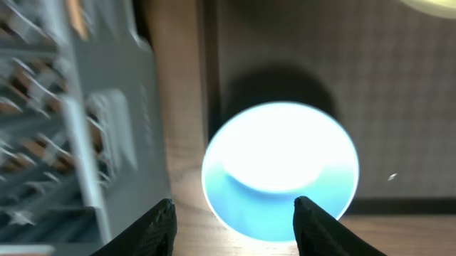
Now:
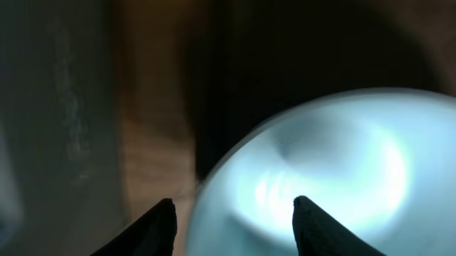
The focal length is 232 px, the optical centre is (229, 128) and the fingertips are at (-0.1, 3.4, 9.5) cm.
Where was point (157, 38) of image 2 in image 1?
[182, 83]
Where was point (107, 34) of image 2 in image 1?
[157, 83]
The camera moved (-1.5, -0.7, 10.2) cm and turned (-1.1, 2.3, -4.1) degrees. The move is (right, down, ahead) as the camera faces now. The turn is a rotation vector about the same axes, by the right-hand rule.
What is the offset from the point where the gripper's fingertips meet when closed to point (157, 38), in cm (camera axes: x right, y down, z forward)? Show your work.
Match in image 1: (182, 83)
Lens distortion: small
Corrected for the turn = (182, 83) rotated by (1.1, -2.3, 4.1) degrees = (176, 74)
Disparity in y = 74 - 38 = 36 px
Pixels from centre = 74 - 128 = -54 px
Depth = (focal length · move down - pixels from centre · move ahead) / disparity = (232 · (-0.7) - (-54) · 10.2) / 36 = (-162.4 - (-550.8)) / 36 = 388.4 / 36 = 10.8 cm
Right of the camera = (x - centre x) · depth / focal length = (157 - 229) · 10.8 / 232 = -3.4 cm
Down from the camera = (y - centre y) · depth / focal length = (38 - 128) · 10.8 / 232 = -4.2 cm
Offset = (right, down, depth) - fingertips = (-3.4, -4.2, 10.8) - (-0.1, 3.4, 9.5) = (-3.3, -7.6, 1.3) cm
Between the fingers? no
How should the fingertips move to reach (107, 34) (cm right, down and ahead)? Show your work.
Match in image 1: (157, 83)
Lens distortion: small
Corrected for the turn = (157, 83) rotated by (1.1, -2.3, 4.1) degrees = (150, 72)
Disparity in x = 150 - 107 = 43 px
Pixels from centre = 150 - 229 = -79 px
Depth = (focal length · move right - pixels from centre · move ahead) / disparity = (232 · (-1.5) - (-79) · 10.2) / 43 = (-348 - (-805.8)) / 43 = 457.8 / 43 = 10.6 cm
Right of the camera = (x - centre x) · depth / focal length = (107 - 229) · 10.6 / 232 = -5.6 cm
Down from the camera = (y - centre y) · depth / focal length = (34 - 128) · 10.6 / 232 = -4.3 cm
Offset = (right, down, depth) - fingertips = (-5.6, -4.3, 10.6) - (-0.1, 3.4, 9.5) = (-5.5, -7.7, 1.1) cm
Between the fingers? no
